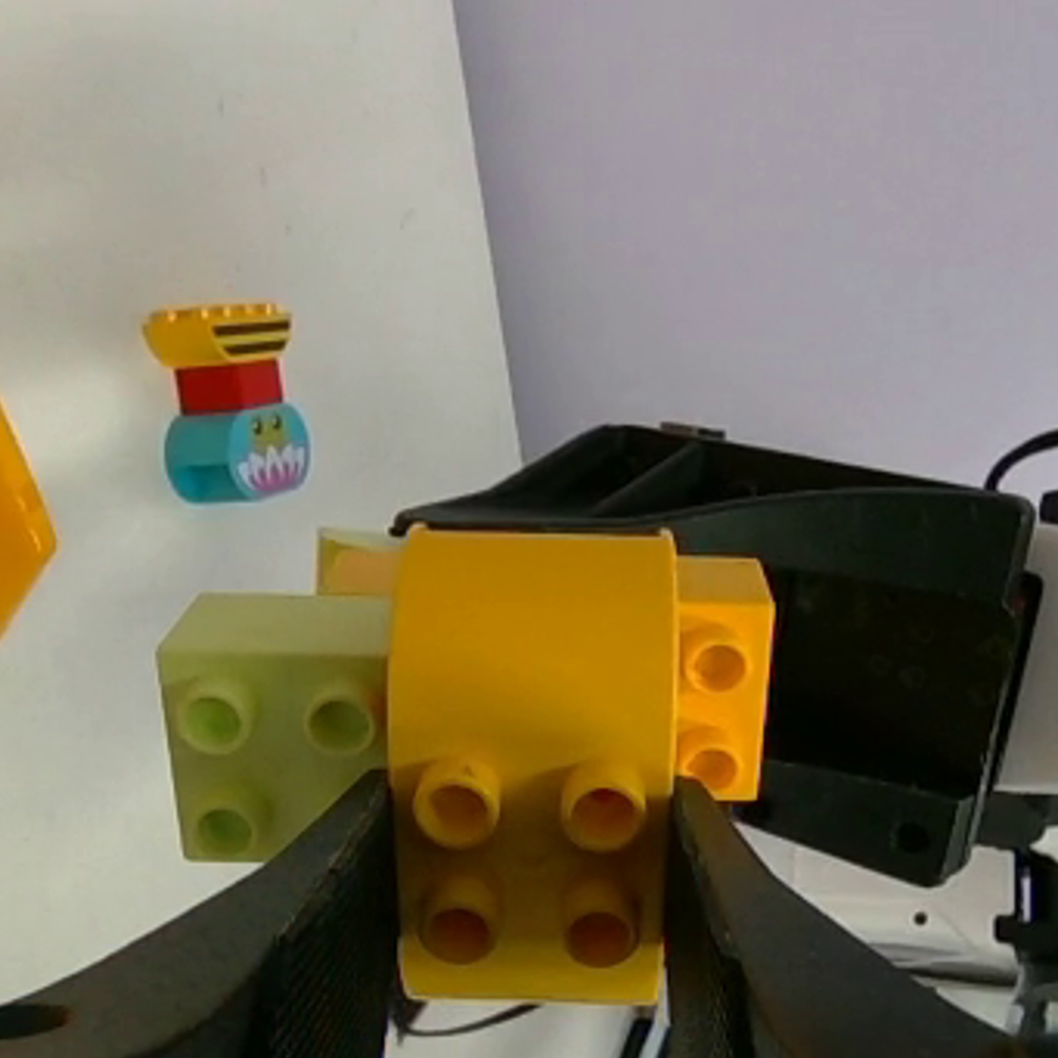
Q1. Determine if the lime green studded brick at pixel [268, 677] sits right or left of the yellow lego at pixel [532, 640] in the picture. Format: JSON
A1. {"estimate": "left"}

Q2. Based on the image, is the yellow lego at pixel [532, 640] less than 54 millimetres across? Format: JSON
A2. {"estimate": true}

